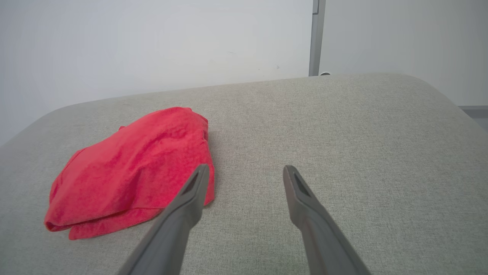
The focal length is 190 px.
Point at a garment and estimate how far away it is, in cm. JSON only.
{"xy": [121, 180], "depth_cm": 20.9}
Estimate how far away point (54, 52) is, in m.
0.688
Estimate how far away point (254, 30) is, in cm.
58.7
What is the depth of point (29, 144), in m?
0.428
